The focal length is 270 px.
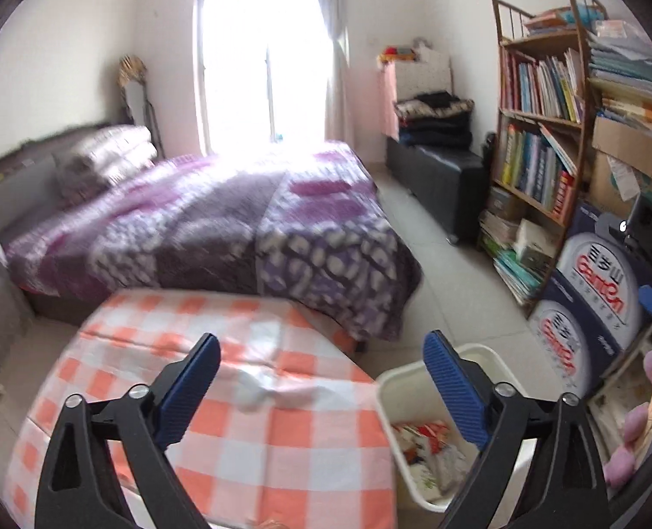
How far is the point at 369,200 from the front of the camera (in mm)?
688

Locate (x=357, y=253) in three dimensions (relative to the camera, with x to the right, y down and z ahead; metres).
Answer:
(0.062, -0.021, 0.511)

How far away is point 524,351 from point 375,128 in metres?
2.173

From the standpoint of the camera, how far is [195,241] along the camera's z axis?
0.530 metres

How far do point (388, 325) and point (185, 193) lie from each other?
0.787 metres

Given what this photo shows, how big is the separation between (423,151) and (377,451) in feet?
4.832

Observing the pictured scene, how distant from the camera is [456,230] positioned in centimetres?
111.9

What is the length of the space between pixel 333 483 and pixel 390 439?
0.088 metres

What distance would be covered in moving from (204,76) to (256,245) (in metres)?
2.502

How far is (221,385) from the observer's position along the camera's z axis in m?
0.327

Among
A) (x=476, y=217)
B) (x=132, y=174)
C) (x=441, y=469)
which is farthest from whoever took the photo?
(x=132, y=174)

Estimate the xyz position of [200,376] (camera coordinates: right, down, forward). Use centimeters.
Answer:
(-4.9, 4.4, 9.0)

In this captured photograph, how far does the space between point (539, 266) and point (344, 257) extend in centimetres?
71.4

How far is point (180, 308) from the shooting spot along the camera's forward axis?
46.4cm

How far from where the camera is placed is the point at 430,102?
56.42 inches

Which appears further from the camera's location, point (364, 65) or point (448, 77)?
point (364, 65)

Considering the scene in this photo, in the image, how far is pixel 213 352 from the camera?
0.104 metres

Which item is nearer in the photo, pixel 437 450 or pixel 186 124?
pixel 437 450

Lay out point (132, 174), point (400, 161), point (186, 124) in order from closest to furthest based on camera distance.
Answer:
1. point (132, 174)
2. point (400, 161)
3. point (186, 124)

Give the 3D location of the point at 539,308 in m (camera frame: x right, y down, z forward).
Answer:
(0.702, 0.144, 0.656)

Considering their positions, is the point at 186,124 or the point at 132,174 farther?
the point at 186,124

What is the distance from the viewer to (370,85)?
1957mm

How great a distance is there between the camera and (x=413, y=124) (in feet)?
4.810
